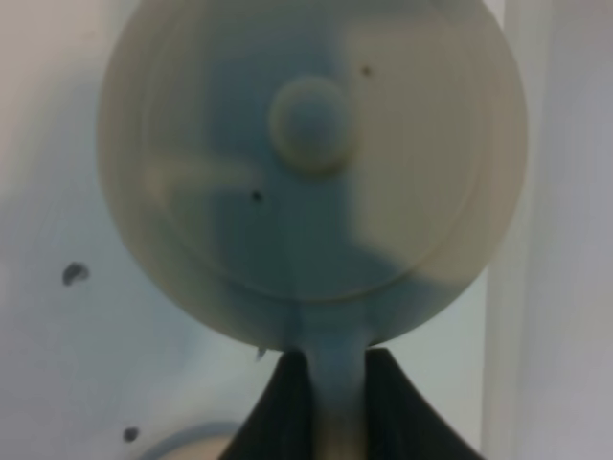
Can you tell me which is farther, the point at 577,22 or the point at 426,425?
the point at 577,22

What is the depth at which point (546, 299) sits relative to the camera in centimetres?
41.7

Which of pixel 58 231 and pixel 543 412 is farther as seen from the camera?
pixel 543 412

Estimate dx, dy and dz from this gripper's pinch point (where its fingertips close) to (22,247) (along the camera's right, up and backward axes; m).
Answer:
(-0.111, 0.023, -0.103)

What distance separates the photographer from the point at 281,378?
103 millimetres

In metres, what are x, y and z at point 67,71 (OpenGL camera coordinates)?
(-0.087, 0.058, -0.213)

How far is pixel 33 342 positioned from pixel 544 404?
37.9 cm

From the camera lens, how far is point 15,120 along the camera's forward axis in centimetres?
20.7

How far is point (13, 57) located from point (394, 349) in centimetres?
26.0

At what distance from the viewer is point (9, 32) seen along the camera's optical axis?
19.7 centimetres

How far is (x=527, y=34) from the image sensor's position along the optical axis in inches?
13.16

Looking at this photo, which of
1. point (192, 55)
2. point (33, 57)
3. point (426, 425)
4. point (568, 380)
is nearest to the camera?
point (426, 425)

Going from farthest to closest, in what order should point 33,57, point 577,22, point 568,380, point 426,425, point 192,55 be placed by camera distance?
point 568,380 → point 577,22 → point 33,57 → point 192,55 → point 426,425

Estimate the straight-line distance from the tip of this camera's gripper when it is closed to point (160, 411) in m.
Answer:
0.200

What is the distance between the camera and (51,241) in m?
0.230

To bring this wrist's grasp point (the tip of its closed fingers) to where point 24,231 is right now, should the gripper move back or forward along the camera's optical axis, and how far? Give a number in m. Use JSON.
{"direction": "forward", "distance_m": 0.102}

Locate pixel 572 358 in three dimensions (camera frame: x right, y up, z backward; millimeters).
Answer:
(190, -92, -425)

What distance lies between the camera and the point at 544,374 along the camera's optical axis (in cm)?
44.5

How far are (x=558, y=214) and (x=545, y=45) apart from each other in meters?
0.109

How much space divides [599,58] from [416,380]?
0.737 feet

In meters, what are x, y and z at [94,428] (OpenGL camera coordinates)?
(-0.099, -0.092, -0.273)

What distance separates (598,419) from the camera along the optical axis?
0.437 m

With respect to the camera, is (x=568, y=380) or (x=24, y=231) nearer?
(x=24, y=231)

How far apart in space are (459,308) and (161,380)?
0.202 metres

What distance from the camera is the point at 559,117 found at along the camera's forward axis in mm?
359

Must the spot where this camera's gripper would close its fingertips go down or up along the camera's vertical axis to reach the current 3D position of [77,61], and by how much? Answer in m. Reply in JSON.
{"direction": "up", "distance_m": 0.091}
